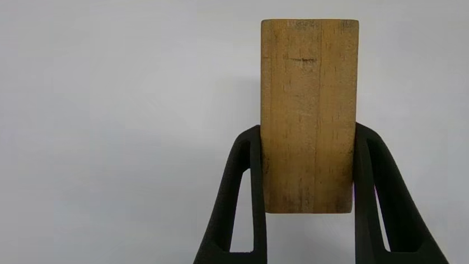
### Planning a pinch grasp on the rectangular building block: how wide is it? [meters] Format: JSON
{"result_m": 0.032}

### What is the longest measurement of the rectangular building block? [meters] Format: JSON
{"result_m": 0.065}

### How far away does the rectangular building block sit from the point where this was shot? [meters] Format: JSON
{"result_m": 0.121}

